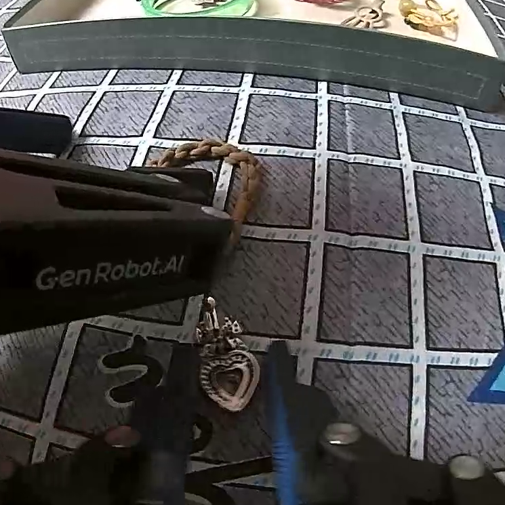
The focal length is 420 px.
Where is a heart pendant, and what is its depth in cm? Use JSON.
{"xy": [230, 375], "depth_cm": 12.5}
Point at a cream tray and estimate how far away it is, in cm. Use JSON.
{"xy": [448, 69], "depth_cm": 17.6}
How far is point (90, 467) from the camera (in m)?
0.07
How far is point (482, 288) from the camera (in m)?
0.14
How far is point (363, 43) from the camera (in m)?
0.18
